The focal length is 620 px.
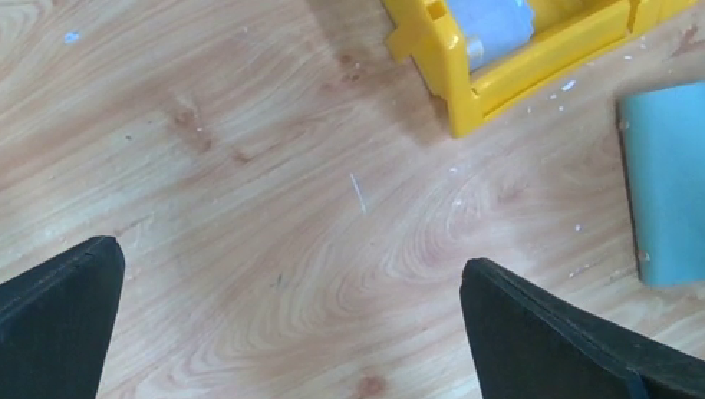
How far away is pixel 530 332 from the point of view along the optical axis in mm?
110

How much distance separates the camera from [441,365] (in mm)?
344

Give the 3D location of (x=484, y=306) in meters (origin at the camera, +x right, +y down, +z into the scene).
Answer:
(0.027, 0.022, 0.135)

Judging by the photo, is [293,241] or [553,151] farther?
[553,151]

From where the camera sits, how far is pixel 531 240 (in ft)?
1.16

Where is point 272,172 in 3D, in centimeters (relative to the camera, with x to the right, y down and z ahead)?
(-4.4, -1.4, 33.0)

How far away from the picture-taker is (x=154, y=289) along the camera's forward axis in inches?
12.59

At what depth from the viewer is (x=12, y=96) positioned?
308 mm

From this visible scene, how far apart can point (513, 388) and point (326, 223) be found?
221 mm

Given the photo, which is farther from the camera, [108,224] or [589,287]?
[589,287]

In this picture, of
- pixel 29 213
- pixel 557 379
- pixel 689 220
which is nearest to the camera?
pixel 557 379

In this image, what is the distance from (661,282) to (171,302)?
26.2cm

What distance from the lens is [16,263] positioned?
0.31 metres

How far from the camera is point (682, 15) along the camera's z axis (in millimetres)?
367

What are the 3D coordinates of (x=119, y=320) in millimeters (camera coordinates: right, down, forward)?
(-123, 64, 317)

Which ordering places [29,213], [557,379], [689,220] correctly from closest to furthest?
[557,379] → [29,213] → [689,220]

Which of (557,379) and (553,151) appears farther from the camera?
(553,151)

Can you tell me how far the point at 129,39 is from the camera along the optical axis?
31.8cm

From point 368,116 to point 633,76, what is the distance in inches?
5.98

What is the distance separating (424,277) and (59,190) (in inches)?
7.89

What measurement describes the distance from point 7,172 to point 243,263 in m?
0.13

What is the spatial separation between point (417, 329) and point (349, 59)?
0.15 meters

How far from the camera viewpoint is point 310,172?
1.094 ft
